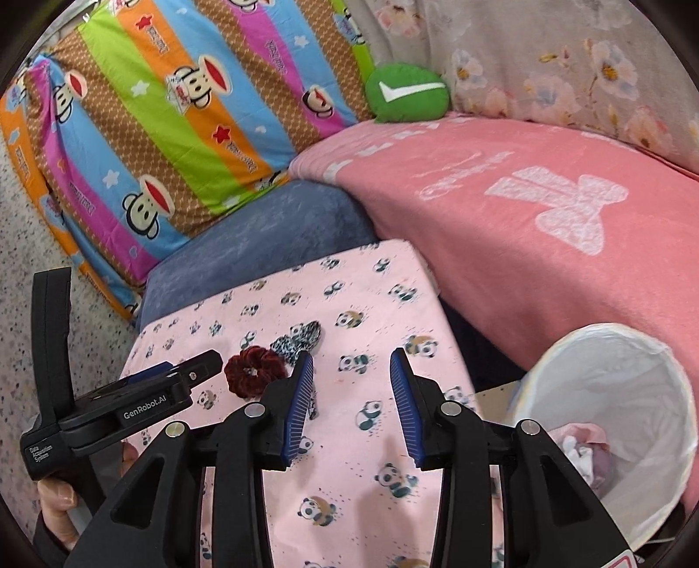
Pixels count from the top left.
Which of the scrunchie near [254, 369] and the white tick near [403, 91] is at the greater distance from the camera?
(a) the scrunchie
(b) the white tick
(b) the white tick
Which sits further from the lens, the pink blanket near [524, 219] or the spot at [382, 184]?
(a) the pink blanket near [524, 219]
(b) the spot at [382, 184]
(b) the spot at [382, 184]
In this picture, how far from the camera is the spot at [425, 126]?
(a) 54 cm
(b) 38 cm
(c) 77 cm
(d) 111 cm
(c) 77 cm
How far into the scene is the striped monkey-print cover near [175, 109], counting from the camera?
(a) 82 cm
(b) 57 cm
(b) 57 cm
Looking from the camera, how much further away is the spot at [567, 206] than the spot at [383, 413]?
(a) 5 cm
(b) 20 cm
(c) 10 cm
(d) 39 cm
(a) 5 cm
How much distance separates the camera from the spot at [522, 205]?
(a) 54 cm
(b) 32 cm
(b) 32 cm
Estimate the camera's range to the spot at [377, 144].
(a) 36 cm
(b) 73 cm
(b) 73 cm
